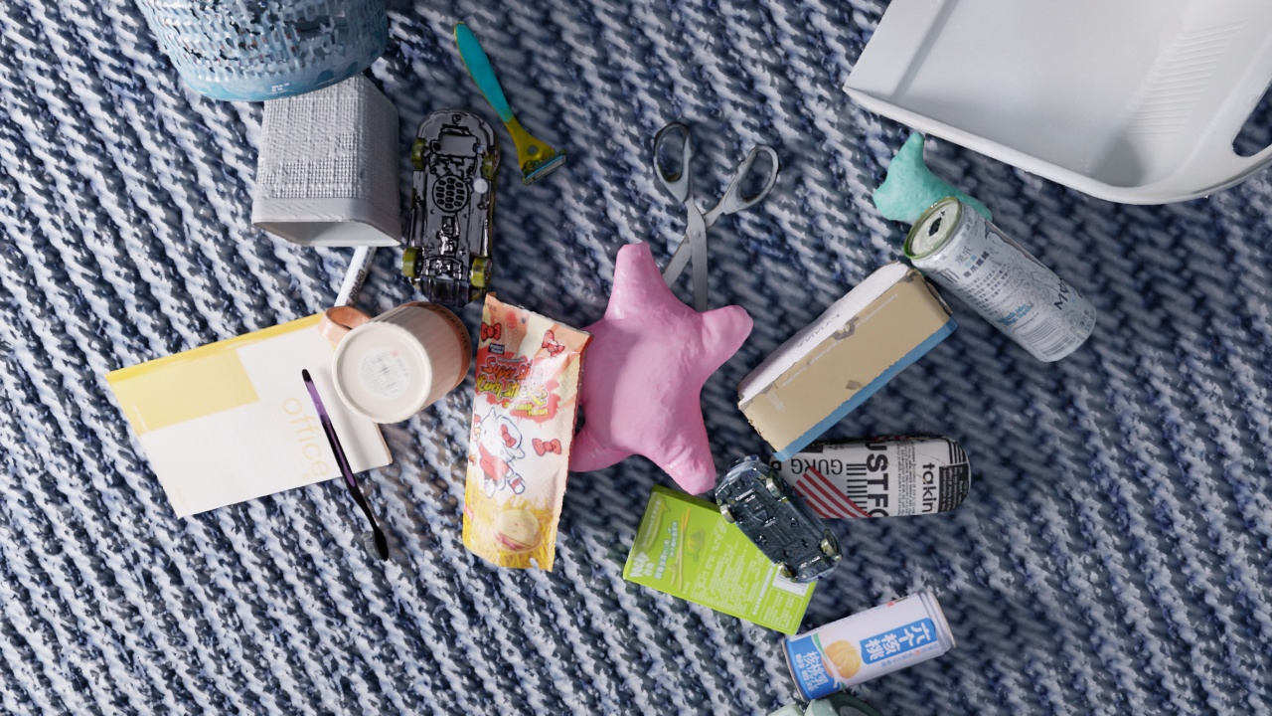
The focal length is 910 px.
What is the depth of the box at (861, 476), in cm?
74.0
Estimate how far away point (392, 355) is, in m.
0.681
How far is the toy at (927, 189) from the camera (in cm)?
70.8
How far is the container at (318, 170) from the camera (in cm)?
69.9
